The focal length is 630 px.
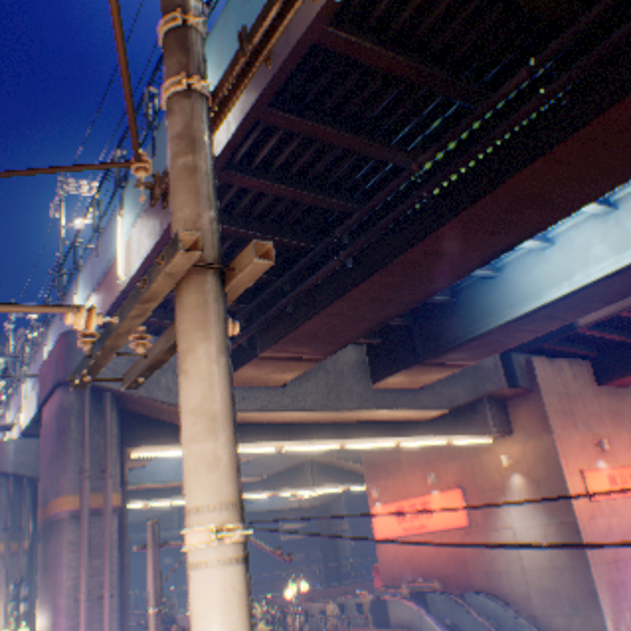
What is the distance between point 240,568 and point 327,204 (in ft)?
34.3

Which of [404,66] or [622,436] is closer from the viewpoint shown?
[404,66]

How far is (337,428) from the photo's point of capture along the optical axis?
2152 centimetres

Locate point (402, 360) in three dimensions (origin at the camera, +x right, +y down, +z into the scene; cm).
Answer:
(268, 136, 1986)

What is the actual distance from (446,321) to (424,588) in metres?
13.7

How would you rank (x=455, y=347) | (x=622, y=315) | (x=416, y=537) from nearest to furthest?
(x=455, y=347), (x=622, y=315), (x=416, y=537)

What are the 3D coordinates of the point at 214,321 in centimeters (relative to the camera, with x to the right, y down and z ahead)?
(-39, 2, 243)

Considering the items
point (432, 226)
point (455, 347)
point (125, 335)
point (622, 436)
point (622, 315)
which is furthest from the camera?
point (622, 436)

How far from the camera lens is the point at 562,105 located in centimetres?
877

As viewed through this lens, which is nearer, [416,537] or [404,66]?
[404,66]

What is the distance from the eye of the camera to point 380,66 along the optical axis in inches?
349

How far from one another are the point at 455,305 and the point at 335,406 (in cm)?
501

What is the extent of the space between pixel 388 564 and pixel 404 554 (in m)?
1.41

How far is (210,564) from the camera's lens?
2.13 meters

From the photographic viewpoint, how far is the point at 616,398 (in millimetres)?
27069

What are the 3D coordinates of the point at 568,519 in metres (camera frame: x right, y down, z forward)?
(9.04, 7.22, 23.45)

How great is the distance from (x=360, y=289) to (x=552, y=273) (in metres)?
5.30

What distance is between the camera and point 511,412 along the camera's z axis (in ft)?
84.9

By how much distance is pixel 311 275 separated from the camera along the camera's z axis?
46.9ft

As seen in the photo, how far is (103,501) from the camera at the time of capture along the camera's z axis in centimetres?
1605

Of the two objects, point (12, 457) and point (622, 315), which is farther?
point (12, 457)

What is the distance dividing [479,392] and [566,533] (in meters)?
5.79

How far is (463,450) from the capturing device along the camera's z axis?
28.0m
